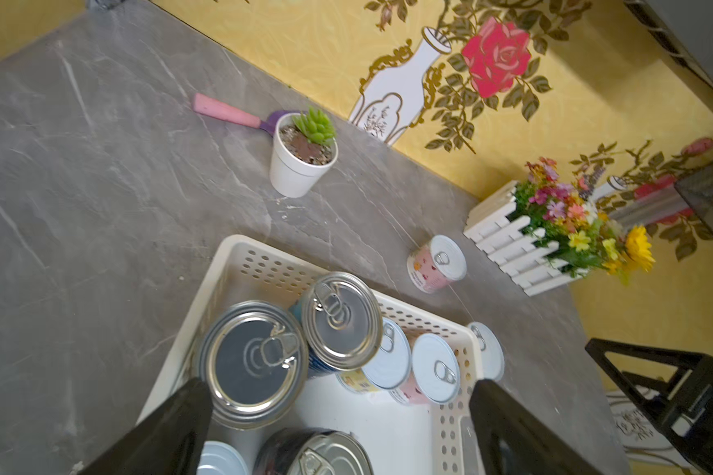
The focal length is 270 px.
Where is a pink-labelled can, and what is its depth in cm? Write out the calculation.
Position in the image: (436, 262)
Edge pixels: (410, 276), (461, 250)
Size in the image = √((461 - 410)² + (276 - 250)²) = 57 px
Real size ≈ 9.6 cm
Distance = focal length · real size / size in the image = 270 · 9.6 / 57 = 45.5 cm
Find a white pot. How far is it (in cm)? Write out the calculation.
Position in the image: (294, 175)
Edge pixels: (273, 141), (320, 177)
Size in the image = √((320 - 273)² + (177 - 141)²) = 59 px
Real size ≈ 7.6 cm
Distance = focal length · real size / size in the image = 270 · 7.6 / 59 = 34.8 cm
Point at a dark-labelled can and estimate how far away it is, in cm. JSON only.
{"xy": [338, 310], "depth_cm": 26.1}
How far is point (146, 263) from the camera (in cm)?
30.5
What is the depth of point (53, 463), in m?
0.21
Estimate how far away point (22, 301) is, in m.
0.25
